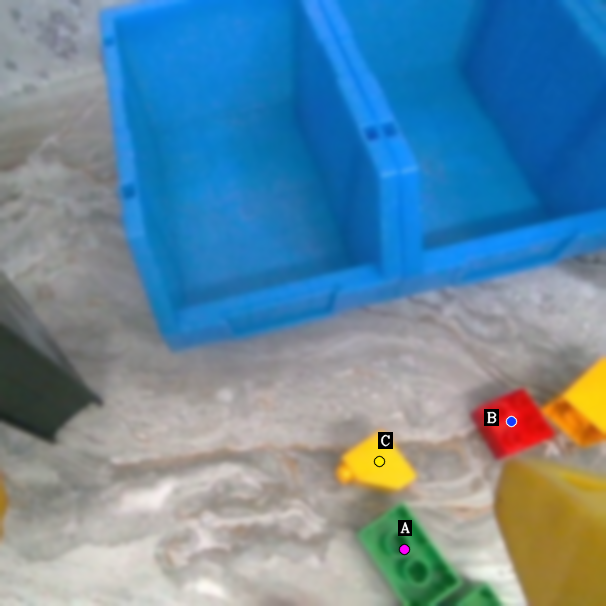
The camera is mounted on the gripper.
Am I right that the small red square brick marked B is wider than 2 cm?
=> Yes
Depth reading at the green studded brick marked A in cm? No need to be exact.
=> Approx. 27 cm
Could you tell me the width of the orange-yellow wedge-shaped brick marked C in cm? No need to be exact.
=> Approx. 3 cm
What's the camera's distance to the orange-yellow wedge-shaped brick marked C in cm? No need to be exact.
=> Approx. 28 cm
